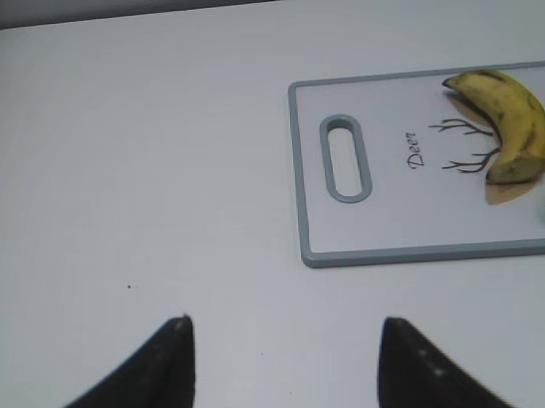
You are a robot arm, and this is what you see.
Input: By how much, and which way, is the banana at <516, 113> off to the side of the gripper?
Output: I'd say 200 mm right.
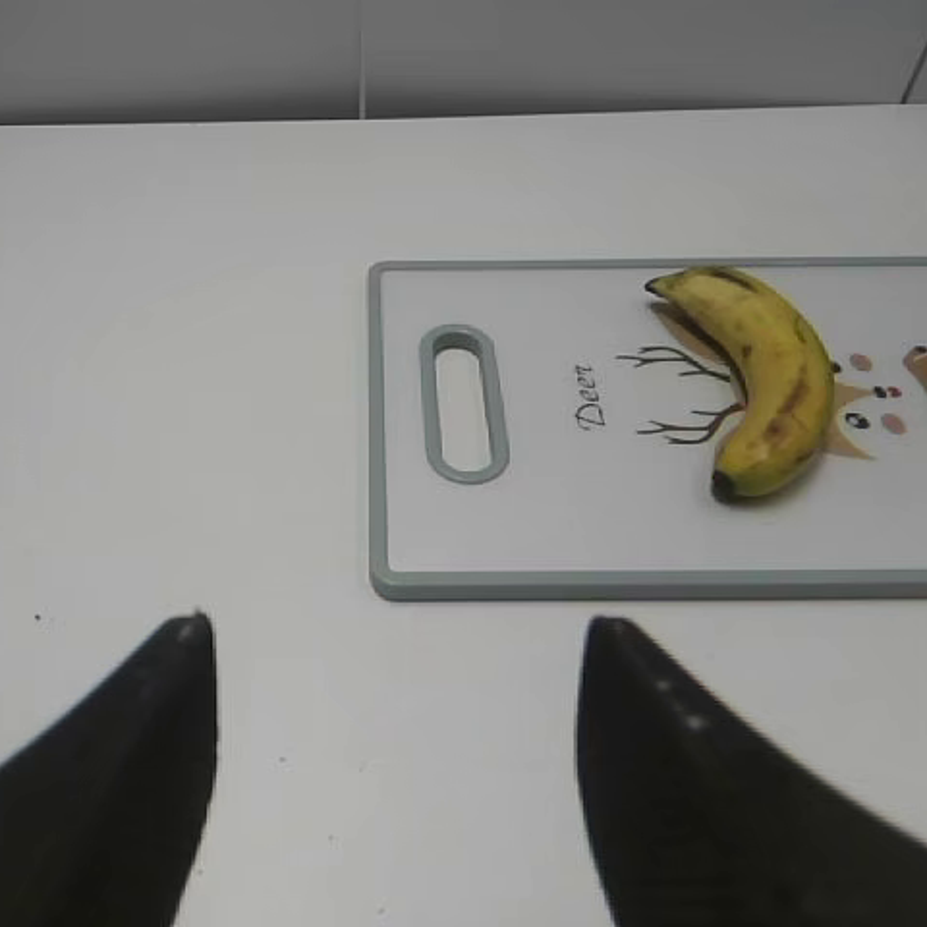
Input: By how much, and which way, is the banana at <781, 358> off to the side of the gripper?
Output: I'd say 184 mm right.
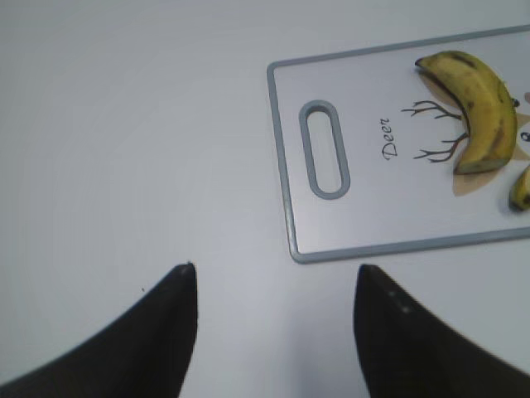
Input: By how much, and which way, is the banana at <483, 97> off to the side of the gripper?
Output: I'd say 192 mm right.
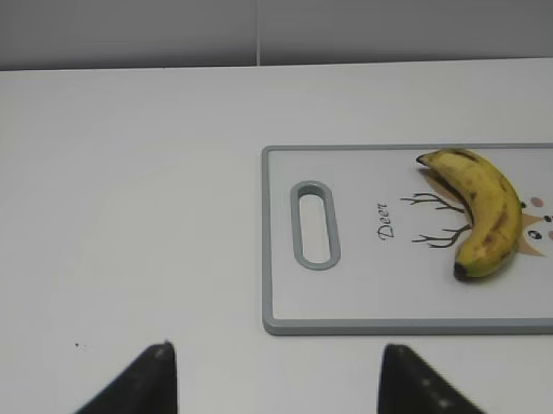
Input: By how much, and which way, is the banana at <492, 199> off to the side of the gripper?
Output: I'd say 183 mm right.
